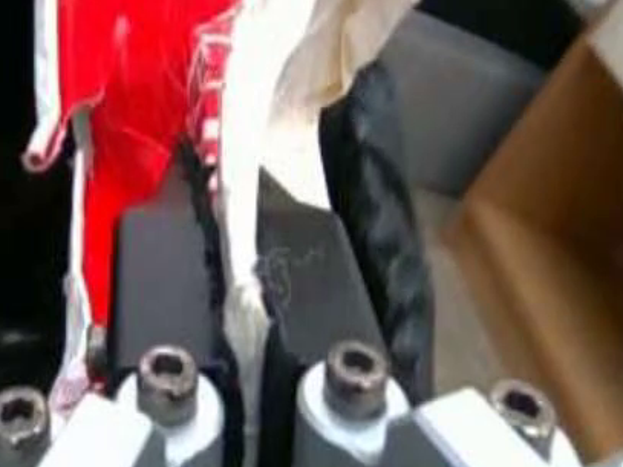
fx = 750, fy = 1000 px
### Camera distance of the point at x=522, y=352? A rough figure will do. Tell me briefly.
The depth at the point at x=522, y=352 is 1004 millimeters.

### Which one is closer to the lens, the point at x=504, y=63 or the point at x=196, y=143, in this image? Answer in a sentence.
Between the point at x=504, y=63 and the point at x=196, y=143, the lens is nearest to the point at x=196, y=143.

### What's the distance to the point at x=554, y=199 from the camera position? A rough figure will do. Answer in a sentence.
The picture puts the point at x=554, y=199 at a depth of 1132 millimeters.

